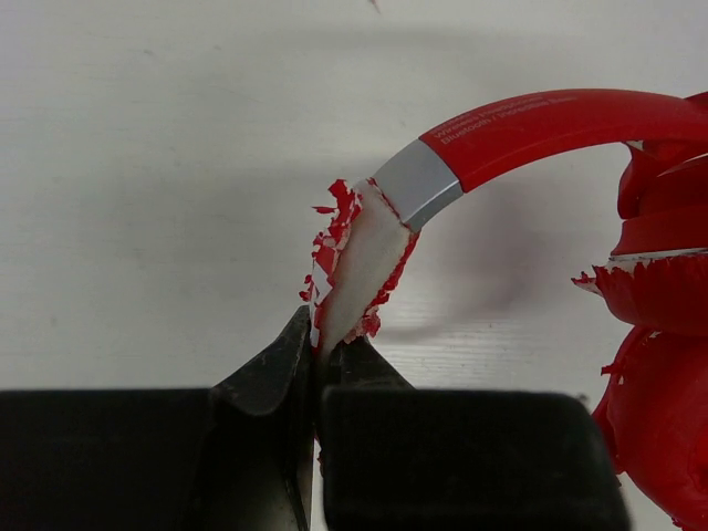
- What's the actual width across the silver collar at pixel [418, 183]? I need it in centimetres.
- 1.4 centimetres.
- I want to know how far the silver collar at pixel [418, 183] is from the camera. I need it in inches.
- 3.7 inches.
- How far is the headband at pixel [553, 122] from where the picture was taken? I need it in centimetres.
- 9.4 centimetres.
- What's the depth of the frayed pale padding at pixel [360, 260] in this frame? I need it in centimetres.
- 9.6 centimetres.
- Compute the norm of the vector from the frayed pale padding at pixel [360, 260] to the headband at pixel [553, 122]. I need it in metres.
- 0.052 metres.
